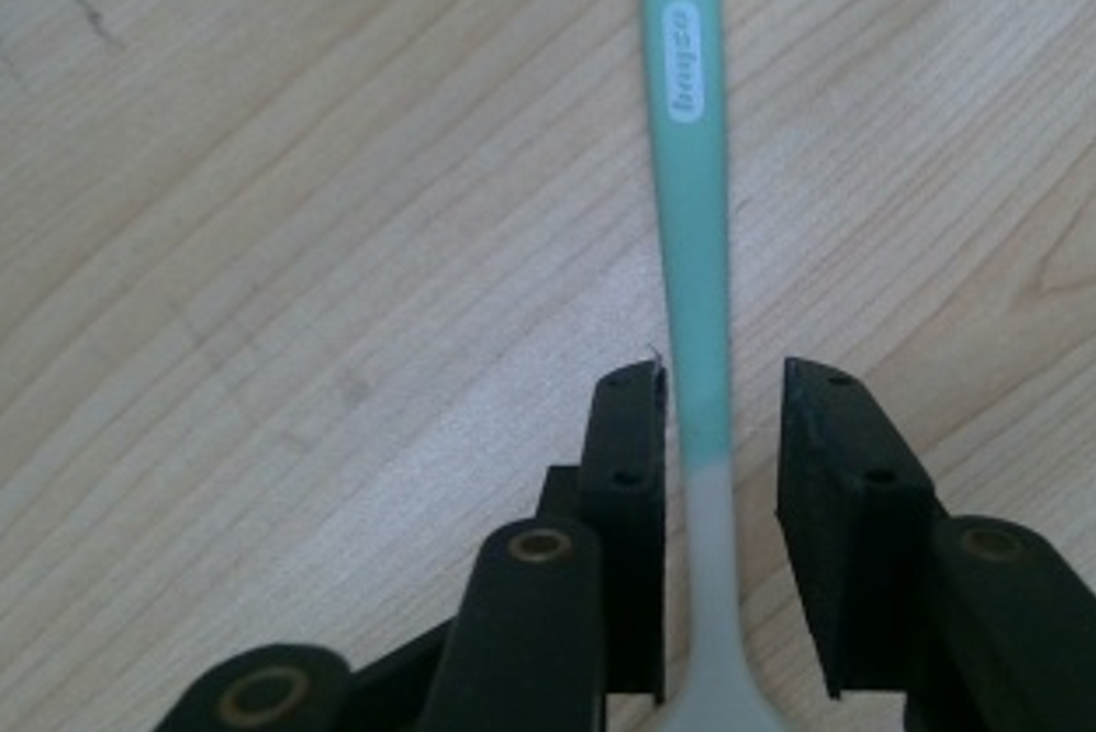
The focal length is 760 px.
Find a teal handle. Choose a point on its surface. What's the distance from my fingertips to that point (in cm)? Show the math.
Where the fingertips would meet: pixel (713, 425), depth ≈ 11.2 cm
Teal handle: pixel (684, 1), depth ≈ 14.7 cm
Forward = object depth - fingertip depth = 14.7 - 11.2 = 3.5 cm
Right of the fingertips ≈ -0.2 cm
Down from the fingertips ≈ -8.0 cm
Straight-line distance = sqrt(forward^2 + right^2 + down^2) = sqrt(3.5^2 + (-0.2)^2 + (-8.0)^2) = 8.7 cm
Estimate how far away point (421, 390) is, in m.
0.152
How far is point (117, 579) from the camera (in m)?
0.154
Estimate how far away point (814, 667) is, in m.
0.142
